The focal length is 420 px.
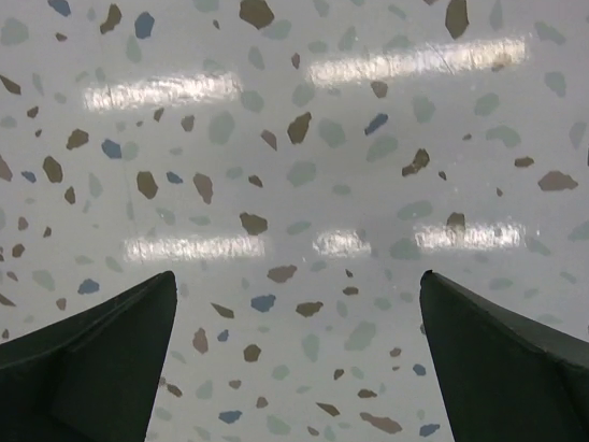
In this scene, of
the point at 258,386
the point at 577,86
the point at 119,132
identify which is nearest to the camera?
the point at 577,86

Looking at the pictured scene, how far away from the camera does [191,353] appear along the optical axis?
314 mm

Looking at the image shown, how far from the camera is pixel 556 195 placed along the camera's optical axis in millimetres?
243

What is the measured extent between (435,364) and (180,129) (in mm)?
212

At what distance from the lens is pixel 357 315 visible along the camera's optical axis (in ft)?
0.929

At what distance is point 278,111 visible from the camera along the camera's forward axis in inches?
10.22

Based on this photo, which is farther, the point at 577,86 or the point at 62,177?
the point at 62,177

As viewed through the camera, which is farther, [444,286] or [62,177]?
[62,177]

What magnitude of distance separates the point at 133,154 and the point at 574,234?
281mm

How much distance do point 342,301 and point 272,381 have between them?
84mm

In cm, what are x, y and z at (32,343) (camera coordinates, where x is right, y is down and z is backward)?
(-5.3, 2.5, -8.5)

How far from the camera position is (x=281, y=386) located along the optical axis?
0.307 metres

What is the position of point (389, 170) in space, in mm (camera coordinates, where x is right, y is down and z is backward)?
(58, -31, -256)

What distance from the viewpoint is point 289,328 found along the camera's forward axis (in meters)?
0.294

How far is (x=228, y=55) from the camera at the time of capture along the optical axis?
0.257 meters

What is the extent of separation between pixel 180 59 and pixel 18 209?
0.166 meters

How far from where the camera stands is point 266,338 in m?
0.299

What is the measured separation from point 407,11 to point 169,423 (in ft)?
1.107

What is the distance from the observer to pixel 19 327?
33.7cm

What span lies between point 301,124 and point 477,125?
103 mm

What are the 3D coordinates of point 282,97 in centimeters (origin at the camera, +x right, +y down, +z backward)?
(-0.7, -7.4, -25.7)

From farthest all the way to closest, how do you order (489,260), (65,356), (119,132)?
(119,132)
(489,260)
(65,356)

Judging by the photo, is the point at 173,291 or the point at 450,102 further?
the point at 450,102
